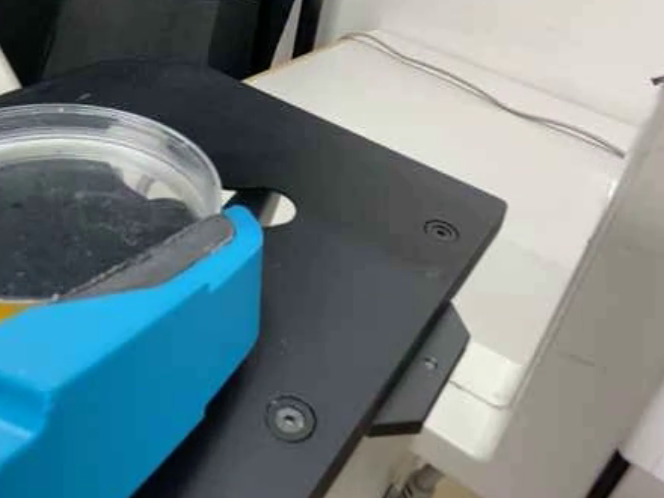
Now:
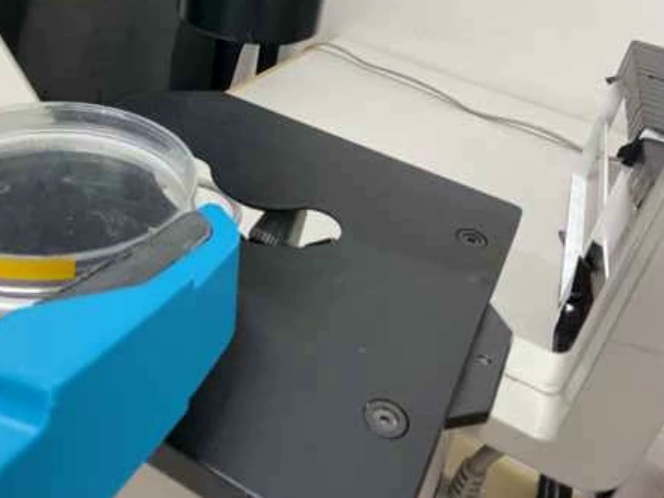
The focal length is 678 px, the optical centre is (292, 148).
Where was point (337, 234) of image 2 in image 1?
[290, 219]
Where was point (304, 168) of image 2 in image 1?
[273, 148]
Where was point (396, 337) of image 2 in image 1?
[328, 330]
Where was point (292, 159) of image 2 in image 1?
[263, 138]
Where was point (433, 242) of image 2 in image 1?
[397, 232]
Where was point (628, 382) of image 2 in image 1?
[567, 399]
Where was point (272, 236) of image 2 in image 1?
hidden
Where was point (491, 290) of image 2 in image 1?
[453, 288]
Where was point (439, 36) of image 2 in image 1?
[481, 31]
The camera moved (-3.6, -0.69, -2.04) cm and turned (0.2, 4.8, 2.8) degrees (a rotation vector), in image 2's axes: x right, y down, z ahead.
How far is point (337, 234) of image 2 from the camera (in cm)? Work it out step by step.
Match in image 1: (290, 219)
Lens distortion: small
With the camera's turn undone = (290, 219) rotated by (-0.2, -4.8, -2.8) degrees = (237, 223)
Shift in x = 237 − 337 = -100 px
Pixels from centre = 237 − 292 = -55 px
Depth = (focal length × move right − pixels from centre × move ahead) ÷ shift = (678 × (-3.6) − (-55) × (-2.04)) ÷ (-100) = (-2440.8 − 112.2) ÷ (-100) = -2553 ÷ (-100) = 25.5 cm
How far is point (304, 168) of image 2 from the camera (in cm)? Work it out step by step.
Match in image 1: (273, 148)
Lens distortion: small
With the camera's turn undone = (273, 148) rotated by (-0.2, -4.8, -2.8) degrees = (216, 153)
Shift in x = 216 − 304 = -88 px
Pixels from centre = 216 − 292 = -76 px
Depth = (focal length × move right − pixels from centre × move ahead) ÷ shift = (678 × (-3.6) − (-76) × (-2.04)) ÷ (-88) = (-2440.8 − 155.04) ÷ (-88) = -2595.84 ÷ (-88) = 29.5 cm
